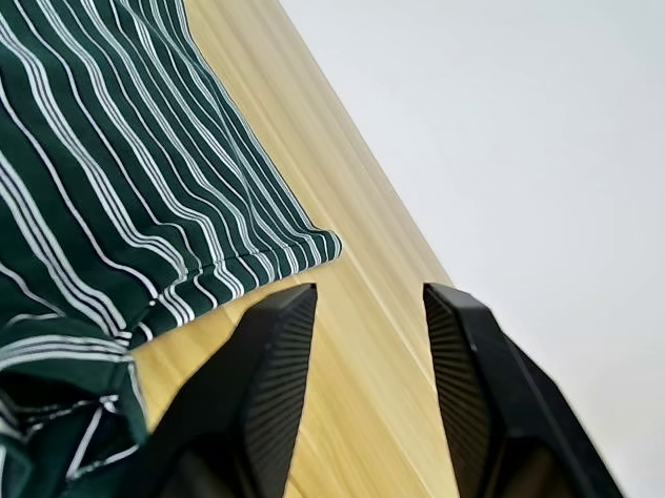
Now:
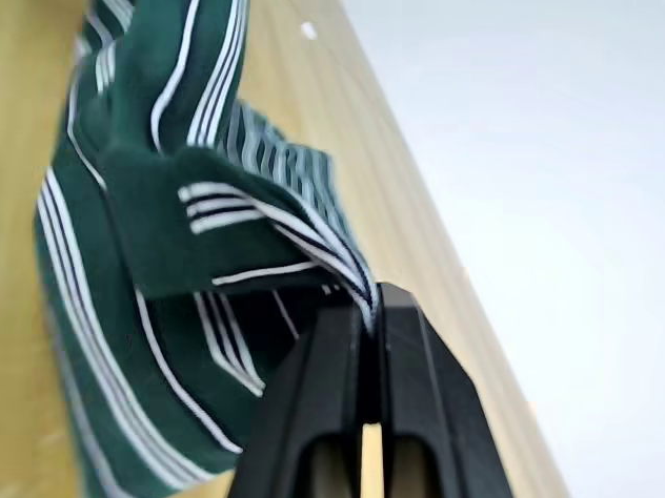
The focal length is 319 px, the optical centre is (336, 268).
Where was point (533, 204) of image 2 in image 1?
[418, 39]
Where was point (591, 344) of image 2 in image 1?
[478, 186]
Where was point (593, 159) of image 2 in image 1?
out of view
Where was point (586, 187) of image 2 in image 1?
[469, 11]
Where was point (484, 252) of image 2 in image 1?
[374, 108]
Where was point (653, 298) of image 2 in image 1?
[531, 129]
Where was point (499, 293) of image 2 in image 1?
[393, 152]
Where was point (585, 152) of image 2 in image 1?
out of view
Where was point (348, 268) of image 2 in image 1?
moved
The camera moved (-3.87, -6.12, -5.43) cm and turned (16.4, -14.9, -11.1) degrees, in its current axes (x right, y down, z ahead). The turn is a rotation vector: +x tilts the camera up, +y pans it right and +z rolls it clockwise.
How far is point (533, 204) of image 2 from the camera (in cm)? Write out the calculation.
Same point in image 1: (418, 39)
Lens distortion: small
Corrected for the turn = (418, 39) rotated by (-16.4, 14.9, 11.1) degrees = (530, 165)
Disparity in y = 165 - 204 = -39 px
Pixels from centre = 165 - 268 = -103 px
Depth = (focal length * move down - pixels from centre * move ahead) / disparity = (319 * (-6.12) - (-103) * (-5.43)) / (-39) = (-1952.28 - 559.29) / (-39) = -2511.57 / (-39) = 64.4 cm
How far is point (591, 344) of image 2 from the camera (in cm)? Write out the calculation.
Same point in image 1: (478, 186)
Lens distortion: small
Corrected for the turn = (478, 186) rotated by (-16.4, 14.9, 11.1) degrees = (595, 315)
Disparity in y = 315 - 344 = -29 px
Pixels from centre = 315 - 268 = 47 px
Depth = (focal length * move down - pixels from centre * move ahead) / disparity = (319 * (-6.12) - 47 * (-5.43)) / (-29) = (-1952.28 - (-255.21)) / (-29) = -1697.07 / (-29) = 58.5 cm
